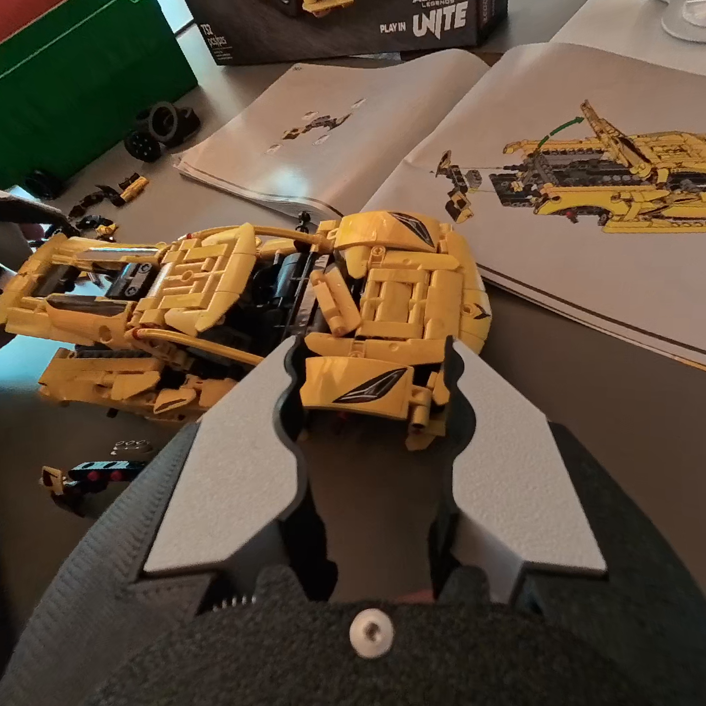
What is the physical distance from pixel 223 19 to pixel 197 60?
14.6 cm

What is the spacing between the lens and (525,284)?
20.0 centimetres

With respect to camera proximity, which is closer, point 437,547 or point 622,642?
point 622,642

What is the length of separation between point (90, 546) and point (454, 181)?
0.863 ft

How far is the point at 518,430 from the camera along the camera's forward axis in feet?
0.280

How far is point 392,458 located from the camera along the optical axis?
17.8 cm

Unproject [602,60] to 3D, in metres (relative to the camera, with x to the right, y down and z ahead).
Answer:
(0.169, -0.194, 0.251)

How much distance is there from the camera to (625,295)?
179 mm

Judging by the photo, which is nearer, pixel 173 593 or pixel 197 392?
pixel 173 593

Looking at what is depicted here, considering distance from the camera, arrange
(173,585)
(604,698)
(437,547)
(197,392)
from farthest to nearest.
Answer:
1. (197,392)
2. (437,547)
3. (173,585)
4. (604,698)

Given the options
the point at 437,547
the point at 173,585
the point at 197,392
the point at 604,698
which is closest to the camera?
the point at 604,698

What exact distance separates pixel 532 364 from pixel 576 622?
0.146m

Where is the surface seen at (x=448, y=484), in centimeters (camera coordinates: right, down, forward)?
(2.0, 2.8, 7.3)

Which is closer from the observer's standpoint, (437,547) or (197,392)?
(437,547)

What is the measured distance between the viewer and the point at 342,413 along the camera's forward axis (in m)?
0.177

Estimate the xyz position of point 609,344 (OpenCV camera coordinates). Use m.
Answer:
(0.124, -0.003, 0.170)

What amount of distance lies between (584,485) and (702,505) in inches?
4.15

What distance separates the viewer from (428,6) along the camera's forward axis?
1.157 feet

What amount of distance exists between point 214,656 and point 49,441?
0.975ft

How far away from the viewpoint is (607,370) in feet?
0.537

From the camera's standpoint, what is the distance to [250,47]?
504 mm

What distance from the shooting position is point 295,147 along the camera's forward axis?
36.3 centimetres

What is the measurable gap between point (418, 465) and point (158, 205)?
386mm
